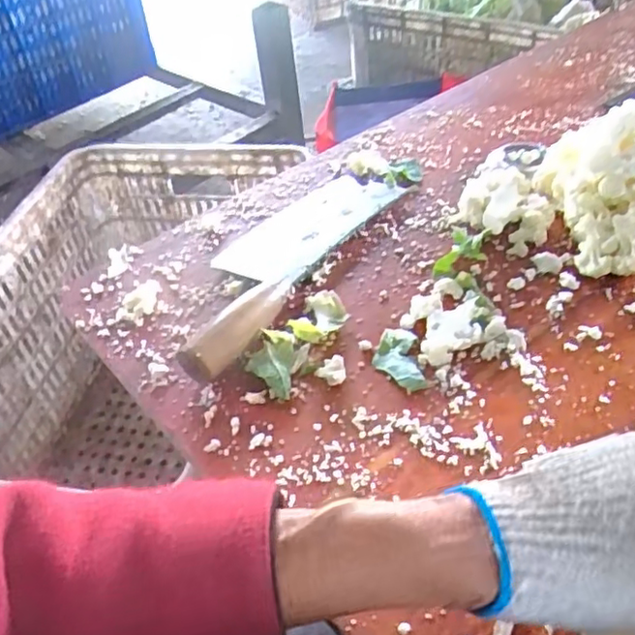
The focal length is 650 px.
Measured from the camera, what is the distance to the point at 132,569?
0.791 feet

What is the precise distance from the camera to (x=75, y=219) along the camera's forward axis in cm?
85.9

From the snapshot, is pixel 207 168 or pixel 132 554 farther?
pixel 207 168

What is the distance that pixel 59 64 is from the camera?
1.24 m

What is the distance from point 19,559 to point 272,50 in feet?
3.23

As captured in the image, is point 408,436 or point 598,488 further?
point 408,436

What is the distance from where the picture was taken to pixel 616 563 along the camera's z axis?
8.51 inches

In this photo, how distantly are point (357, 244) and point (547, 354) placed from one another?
17.6cm

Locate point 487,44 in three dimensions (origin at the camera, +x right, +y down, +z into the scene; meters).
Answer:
(0.271, -0.437, 1.036)

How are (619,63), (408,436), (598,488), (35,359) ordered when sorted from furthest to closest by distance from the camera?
(35,359)
(619,63)
(408,436)
(598,488)

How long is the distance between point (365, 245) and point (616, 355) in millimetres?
203

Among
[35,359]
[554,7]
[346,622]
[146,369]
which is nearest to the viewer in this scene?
[346,622]

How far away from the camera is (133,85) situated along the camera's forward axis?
1.40 meters

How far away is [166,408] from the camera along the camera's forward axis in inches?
16.24

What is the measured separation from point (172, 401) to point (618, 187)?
336mm

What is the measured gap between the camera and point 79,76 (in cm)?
131.3

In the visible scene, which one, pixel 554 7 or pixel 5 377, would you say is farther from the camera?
pixel 554 7

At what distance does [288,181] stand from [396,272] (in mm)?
170

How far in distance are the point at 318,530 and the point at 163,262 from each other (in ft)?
1.11

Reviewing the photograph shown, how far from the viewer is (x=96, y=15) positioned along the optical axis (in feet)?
4.32

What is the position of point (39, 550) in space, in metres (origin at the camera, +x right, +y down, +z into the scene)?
(-0.105, 0.088, 0.244)

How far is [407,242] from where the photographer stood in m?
0.51

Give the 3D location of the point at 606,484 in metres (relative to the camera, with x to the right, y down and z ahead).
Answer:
(0.105, 0.061, 0.235)
